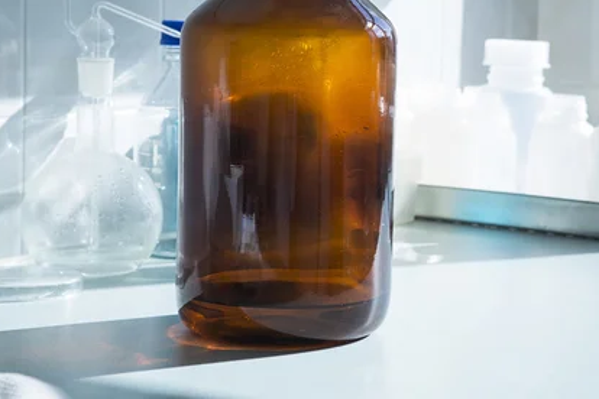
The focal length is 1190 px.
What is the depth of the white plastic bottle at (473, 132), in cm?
137.8
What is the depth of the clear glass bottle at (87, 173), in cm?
102.1
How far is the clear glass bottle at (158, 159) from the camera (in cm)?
111.3
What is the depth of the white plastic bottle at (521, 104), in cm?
138.7
